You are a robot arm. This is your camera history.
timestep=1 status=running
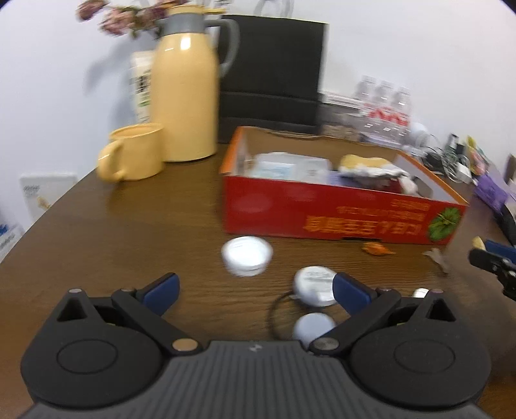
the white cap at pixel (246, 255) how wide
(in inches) 1.8 inches
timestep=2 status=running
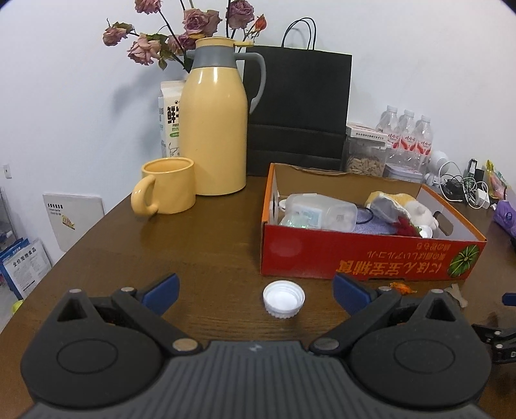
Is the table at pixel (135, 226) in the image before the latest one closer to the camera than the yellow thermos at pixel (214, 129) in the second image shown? yes
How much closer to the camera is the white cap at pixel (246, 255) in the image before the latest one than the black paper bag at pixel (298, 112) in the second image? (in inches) 12.3 inches
